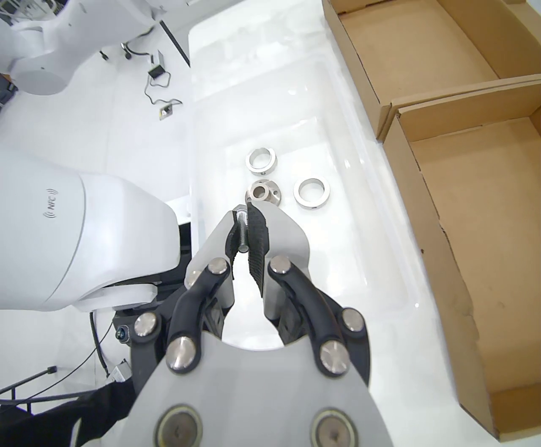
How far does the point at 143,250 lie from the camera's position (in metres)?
0.331

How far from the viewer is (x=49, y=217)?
0.768 ft

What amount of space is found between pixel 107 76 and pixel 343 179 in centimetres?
273.7

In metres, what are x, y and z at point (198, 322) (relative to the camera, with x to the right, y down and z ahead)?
(-0.020, 0.034, 0.067)

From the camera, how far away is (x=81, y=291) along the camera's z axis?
272 mm

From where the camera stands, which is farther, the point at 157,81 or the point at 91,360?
the point at 157,81

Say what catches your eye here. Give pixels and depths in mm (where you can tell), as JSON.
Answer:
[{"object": "metal ring", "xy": [261, 160]}, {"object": "threaded stud", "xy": [243, 236], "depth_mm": 126}, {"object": "flanged hub", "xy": [261, 193], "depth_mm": 307}, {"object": "tray", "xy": [372, 177], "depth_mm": 274}]

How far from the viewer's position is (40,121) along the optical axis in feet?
7.185

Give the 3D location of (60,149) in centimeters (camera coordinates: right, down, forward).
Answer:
(-193.1, -67.7, 189.7)

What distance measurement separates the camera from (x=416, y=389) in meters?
0.203

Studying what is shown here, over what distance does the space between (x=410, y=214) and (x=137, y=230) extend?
1.271 ft

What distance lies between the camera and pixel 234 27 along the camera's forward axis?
440 mm

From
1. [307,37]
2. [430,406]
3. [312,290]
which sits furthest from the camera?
[307,37]

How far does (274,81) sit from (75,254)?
418 millimetres

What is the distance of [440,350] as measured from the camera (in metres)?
0.204

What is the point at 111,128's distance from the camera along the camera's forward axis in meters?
1.684

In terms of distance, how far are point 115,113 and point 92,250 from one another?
6.621 ft

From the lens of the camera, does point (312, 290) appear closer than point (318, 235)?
Yes
